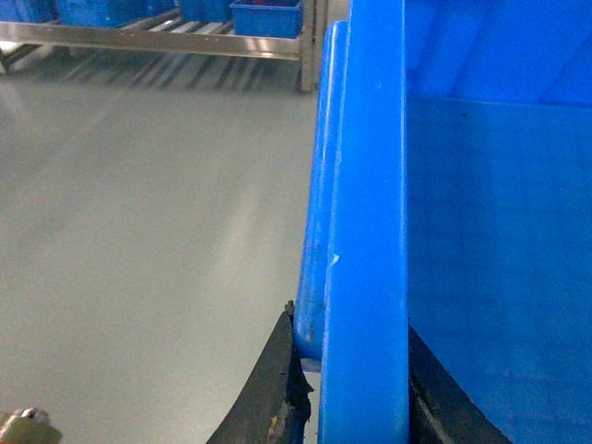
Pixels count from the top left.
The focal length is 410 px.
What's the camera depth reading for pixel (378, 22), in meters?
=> The camera sees pixel (378, 22) at a depth of 0.105 m.
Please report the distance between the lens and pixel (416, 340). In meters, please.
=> In this image, the depth of pixel (416, 340) is roughly 0.084 m.
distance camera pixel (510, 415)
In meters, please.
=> From the lens, pixel (510, 415) is about 0.208 m away.
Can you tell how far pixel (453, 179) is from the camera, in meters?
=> Measured from the camera, pixel (453, 179) is 0.267 m away.
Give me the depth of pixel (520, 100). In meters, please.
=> The camera is separated from pixel (520, 100) by 0.282 m.
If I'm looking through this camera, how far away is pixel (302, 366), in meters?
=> Pixel (302, 366) lies at roughly 0.082 m from the camera.
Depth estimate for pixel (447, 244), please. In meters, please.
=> The camera sees pixel (447, 244) at a depth of 0.250 m.
